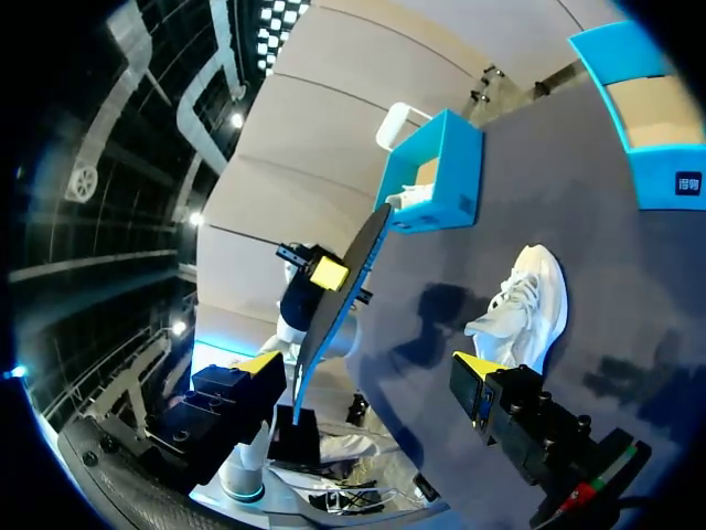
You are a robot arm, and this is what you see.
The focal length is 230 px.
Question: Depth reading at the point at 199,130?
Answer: 377.3 centimetres

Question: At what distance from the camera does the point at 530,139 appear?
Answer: 37.9 centimetres

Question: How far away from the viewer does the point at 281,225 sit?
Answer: 164.1 centimetres

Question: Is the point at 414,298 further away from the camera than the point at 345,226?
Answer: no

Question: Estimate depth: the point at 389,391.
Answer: 67.4 centimetres

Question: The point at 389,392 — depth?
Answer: 67.1 centimetres

